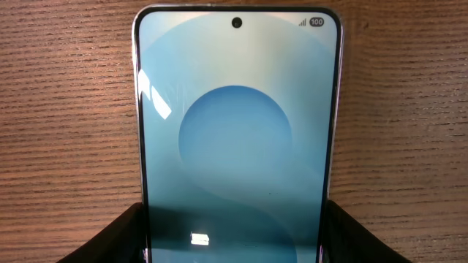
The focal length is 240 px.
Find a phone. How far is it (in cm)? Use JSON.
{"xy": [236, 64], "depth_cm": 7.6}
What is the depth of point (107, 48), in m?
0.088
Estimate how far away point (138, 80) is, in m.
0.080
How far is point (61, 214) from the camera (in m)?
0.101
